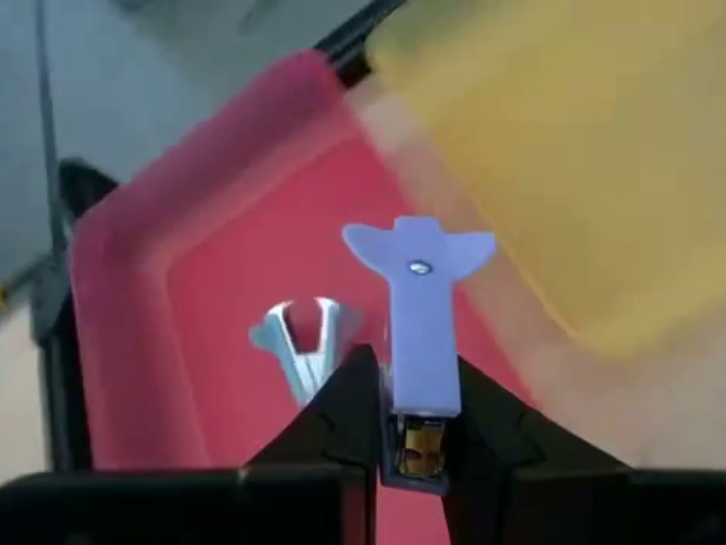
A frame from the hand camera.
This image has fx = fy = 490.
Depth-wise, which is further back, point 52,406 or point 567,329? Point 52,406, by depth.
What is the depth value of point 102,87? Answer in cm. Depth: 210.8 centimeters.
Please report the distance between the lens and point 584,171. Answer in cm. Depth: 24.3 centimeters.
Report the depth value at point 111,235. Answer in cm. About 30.5 centimeters.
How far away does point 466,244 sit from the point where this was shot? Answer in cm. Looks like 10.3 centimeters.
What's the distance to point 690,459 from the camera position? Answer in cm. 19.0 centimeters or so.
